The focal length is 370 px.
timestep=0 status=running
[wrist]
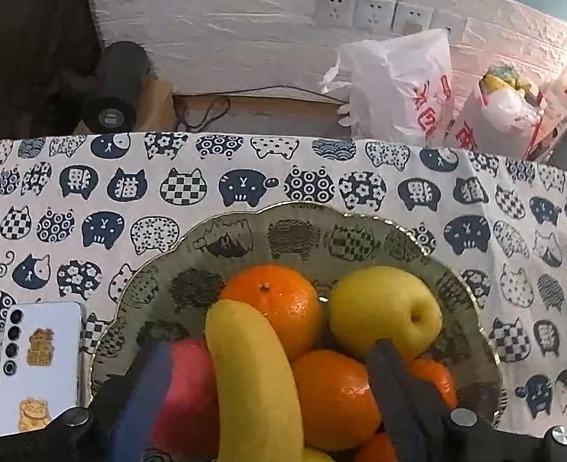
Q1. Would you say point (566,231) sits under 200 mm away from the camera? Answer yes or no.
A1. No.

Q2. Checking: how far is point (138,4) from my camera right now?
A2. The depth of point (138,4) is 669 mm.

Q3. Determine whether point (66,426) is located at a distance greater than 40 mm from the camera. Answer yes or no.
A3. Yes.

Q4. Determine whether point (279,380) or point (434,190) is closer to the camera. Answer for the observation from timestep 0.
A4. Depth-wise, of point (279,380) and point (434,190), the nearer is point (279,380).

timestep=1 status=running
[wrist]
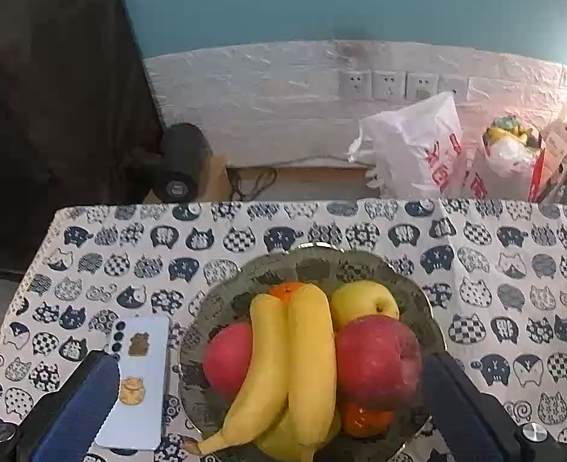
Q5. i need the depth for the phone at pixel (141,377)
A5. Relative to the camera, the phone at pixel (141,377) sits at a depth of 349 mm.

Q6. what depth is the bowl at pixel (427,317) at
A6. From where the picture was taken, the bowl at pixel (427,317) is about 318 mm away.

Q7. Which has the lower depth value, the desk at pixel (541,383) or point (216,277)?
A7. Between the desk at pixel (541,383) and point (216,277), the one that comes first in depth is the desk at pixel (541,383).

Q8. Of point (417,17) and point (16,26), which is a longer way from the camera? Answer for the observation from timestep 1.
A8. Checking point (417,17) against point (16,26), the farther from the camera turns out to be point (417,17).

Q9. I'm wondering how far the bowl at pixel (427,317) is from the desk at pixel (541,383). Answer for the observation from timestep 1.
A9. The desk at pixel (541,383) and the bowl at pixel (427,317) sit about 158 mm from each other.

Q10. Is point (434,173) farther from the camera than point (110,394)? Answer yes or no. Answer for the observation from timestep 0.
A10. Yes.

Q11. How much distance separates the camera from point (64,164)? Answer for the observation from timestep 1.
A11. The z-distance from the camera to point (64,164) is 620 mm.

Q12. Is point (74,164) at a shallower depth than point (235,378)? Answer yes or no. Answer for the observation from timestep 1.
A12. No.

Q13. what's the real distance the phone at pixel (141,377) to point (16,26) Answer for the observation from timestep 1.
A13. As the crow flies, the phone at pixel (141,377) to point (16,26) is 593 mm.

